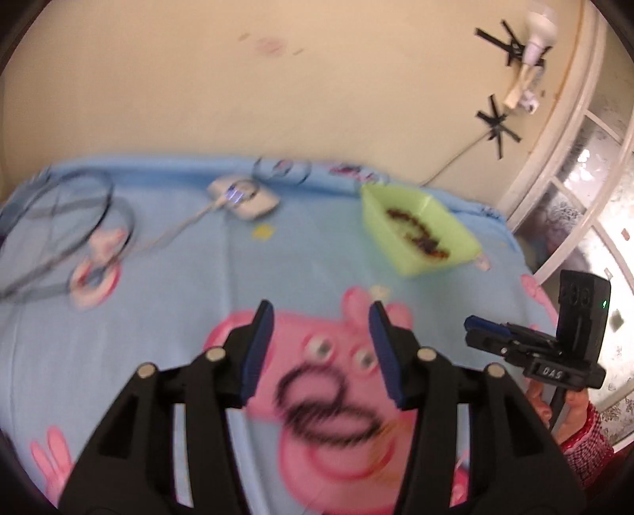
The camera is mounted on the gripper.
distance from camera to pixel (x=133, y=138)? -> Around 25.2 centimeters
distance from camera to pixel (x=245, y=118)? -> Around 30.0 centimeters
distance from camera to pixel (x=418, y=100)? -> Around 33.8 centimeters
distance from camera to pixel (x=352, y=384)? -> Around 19.3 centimeters
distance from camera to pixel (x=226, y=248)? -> Around 25.8 centimeters
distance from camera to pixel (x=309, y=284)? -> Around 25.8 centimeters
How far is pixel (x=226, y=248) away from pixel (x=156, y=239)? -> Around 8.6 centimeters
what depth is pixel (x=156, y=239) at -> Around 23.1 centimeters
